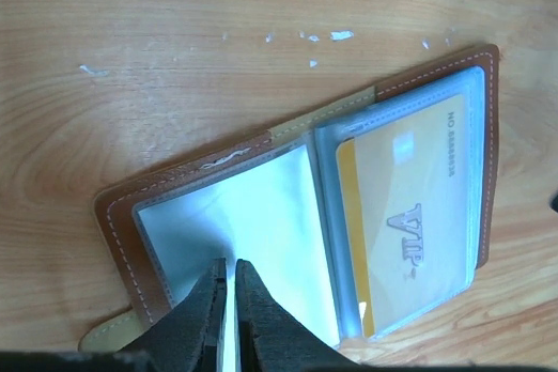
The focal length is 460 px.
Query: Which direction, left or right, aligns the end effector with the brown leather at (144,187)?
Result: Left
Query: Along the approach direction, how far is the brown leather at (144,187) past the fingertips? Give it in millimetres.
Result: About 10 mm
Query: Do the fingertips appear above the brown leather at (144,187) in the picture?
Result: No
